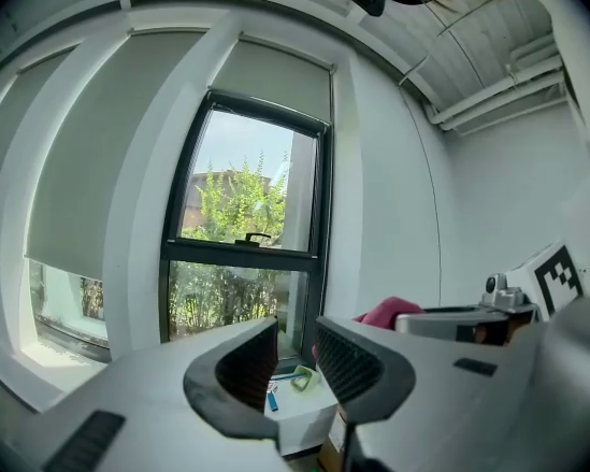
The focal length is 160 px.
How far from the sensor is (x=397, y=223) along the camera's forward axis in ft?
2.341

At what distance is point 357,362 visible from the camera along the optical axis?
0.215 ft

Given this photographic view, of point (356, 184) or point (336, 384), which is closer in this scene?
point (336, 384)

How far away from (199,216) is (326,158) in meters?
0.757

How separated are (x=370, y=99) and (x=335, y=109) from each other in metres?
0.227

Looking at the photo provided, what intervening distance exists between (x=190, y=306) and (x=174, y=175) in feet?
2.013

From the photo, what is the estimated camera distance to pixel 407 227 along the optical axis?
0.749m

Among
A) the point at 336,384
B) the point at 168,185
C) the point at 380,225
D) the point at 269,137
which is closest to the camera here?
the point at 336,384

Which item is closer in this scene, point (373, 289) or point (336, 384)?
point (336, 384)

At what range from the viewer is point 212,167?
0.753 metres

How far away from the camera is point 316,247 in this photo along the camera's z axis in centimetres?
84.6

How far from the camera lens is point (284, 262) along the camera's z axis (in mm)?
786

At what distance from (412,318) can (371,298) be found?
22.51 inches

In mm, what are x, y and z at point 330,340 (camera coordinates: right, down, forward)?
(22, 64, 89)

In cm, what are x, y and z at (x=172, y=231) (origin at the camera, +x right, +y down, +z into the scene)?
(-51.3, -1.9, 58.7)

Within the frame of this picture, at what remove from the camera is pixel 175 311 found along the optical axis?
2.113 feet

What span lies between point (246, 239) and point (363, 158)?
66.8 centimetres

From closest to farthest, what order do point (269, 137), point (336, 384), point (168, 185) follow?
point (336, 384)
point (168, 185)
point (269, 137)

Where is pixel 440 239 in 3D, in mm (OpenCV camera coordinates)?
(1003, 21, 906)

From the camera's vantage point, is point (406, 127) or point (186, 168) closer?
point (186, 168)

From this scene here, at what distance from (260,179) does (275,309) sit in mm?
723

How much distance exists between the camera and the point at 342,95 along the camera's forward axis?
824 millimetres

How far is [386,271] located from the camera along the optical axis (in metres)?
0.660
